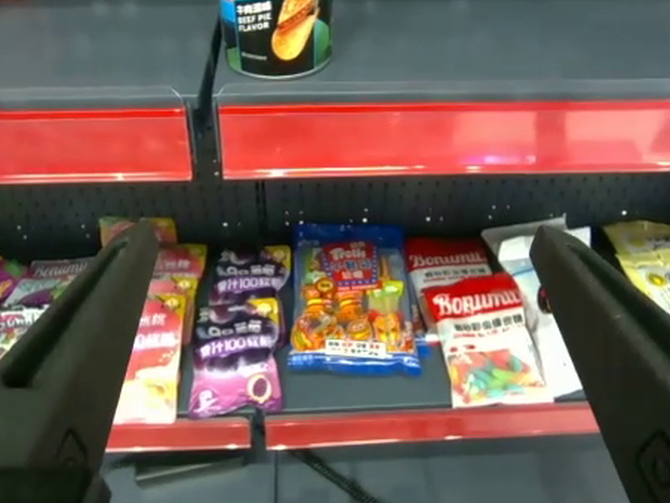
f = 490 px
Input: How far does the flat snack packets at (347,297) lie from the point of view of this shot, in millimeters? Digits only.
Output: 626
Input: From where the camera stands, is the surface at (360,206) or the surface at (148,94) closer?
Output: surface at (148,94)
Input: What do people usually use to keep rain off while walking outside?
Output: An umbrella
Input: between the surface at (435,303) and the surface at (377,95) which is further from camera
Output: surface at (435,303)
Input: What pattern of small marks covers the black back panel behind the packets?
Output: Dots
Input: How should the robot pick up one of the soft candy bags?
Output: Grip it gently without squeezing hard
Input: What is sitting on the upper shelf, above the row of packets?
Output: A dark can with a beef pie flavor label is on the upper shelf.
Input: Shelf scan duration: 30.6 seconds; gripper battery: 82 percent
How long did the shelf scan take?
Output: The shelf scan took 30.6 seconds.
